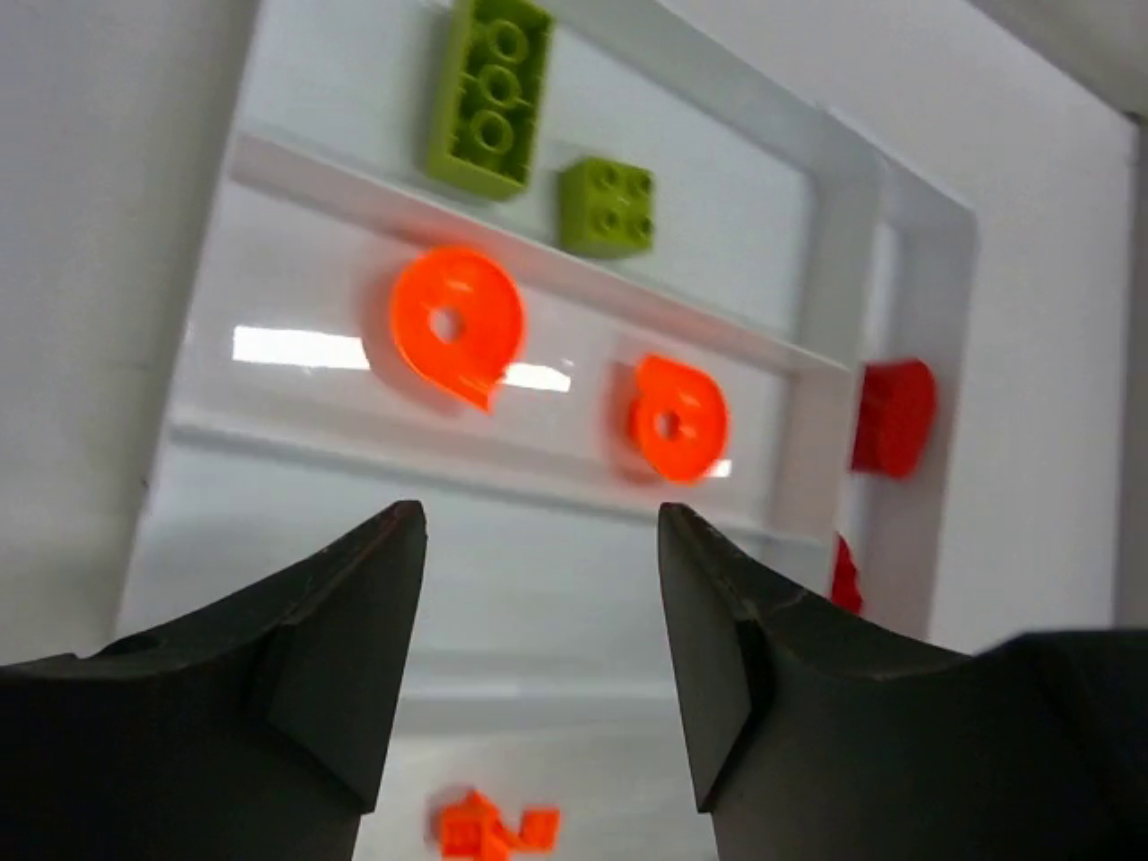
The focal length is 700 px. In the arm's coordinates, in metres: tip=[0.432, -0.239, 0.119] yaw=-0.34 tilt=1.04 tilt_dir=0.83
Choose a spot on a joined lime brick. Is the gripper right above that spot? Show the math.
Joined lime brick: at (607, 196)
Where the gripper would land: (384, 495)
Error right in the image: about 0.078 m
Error up in the image: about 0.112 m
Image right, in the arm's axes = (cos(yaw), sin(yaw)) = (cos(-0.34), sin(-0.34)) = (0.943, -0.333)
Image up, in the arm's axes = (-sin(yaw), cos(yaw)) = (0.333, 0.943)
Move = error right * image right + error up * image up = 0.078 * (0.943, -0.333) + 0.112 * (0.333, 0.943) = (0.111, 0.080) m
Target = tip + move = (0.432, -0.239) + (0.111, 0.080) = (0.543, -0.159) m
Length of the move = sqrt(0.111^2 + 0.080^2) = 0.137 m
Lined up (within 0.02 m)? 0.137 >= 0.02, so no
